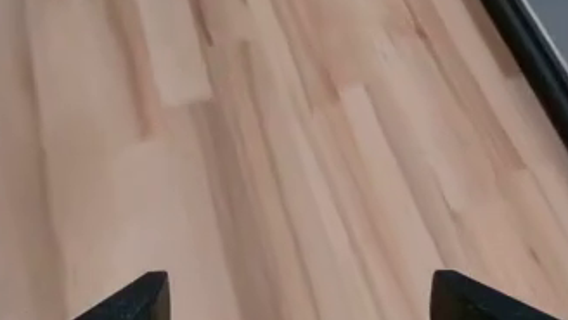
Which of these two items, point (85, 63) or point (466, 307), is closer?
point (466, 307)

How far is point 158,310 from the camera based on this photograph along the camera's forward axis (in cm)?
9.0

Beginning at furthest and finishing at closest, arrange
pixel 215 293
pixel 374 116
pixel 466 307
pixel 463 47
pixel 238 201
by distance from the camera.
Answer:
pixel 463 47, pixel 374 116, pixel 238 201, pixel 215 293, pixel 466 307

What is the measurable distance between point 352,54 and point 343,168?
10.8cm

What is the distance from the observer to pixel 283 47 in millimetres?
474

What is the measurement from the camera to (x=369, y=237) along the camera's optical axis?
1.299 feet

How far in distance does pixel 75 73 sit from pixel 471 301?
16.48 inches

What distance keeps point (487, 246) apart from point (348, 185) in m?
0.106

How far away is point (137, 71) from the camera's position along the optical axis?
1.486 ft

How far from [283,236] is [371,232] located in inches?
2.47

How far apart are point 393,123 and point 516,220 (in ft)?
0.376

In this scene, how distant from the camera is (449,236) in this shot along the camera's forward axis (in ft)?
1.316

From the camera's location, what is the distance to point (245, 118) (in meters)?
0.437

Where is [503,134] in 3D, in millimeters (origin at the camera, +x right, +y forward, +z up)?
(170, 447, 19)

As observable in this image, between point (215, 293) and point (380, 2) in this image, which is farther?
point (380, 2)

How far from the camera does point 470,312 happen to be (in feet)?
0.299

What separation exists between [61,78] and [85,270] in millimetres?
164

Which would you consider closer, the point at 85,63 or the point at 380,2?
the point at 85,63

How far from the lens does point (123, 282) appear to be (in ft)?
1.206

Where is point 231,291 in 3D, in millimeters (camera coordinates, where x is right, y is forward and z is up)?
(-36, 370, -88)

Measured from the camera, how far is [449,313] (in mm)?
99

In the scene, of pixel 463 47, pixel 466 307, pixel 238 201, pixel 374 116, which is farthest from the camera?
pixel 463 47

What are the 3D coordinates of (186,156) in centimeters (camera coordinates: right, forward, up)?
(-7.3, 41.8, 0.2)
